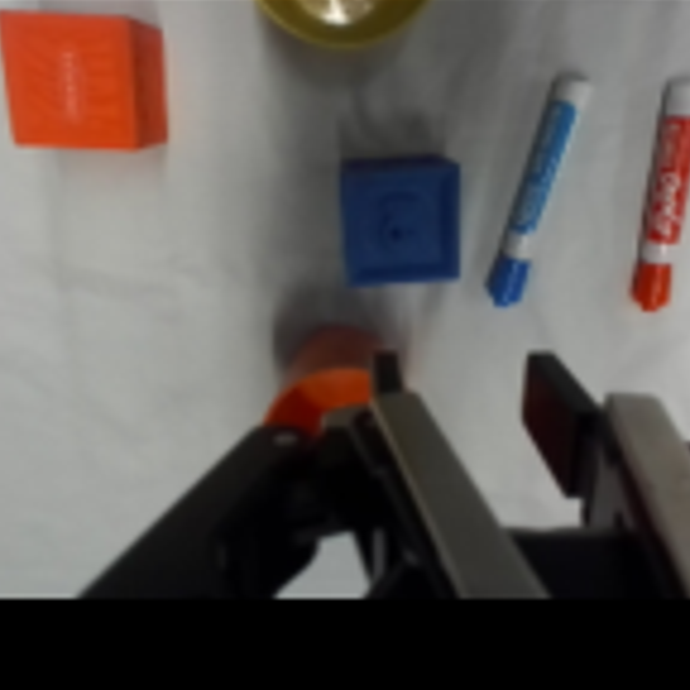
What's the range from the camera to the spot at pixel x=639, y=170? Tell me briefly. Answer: Estimated at 32.0 cm.
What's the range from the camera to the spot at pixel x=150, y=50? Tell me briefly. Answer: Estimated at 27.4 cm.
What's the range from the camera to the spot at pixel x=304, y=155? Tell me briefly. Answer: Estimated at 31.3 cm.
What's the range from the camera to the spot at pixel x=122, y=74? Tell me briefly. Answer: Estimated at 25.2 cm.
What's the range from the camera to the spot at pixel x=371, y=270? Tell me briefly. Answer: Estimated at 29.0 cm.
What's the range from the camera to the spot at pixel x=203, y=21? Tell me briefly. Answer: Estimated at 28.7 cm.
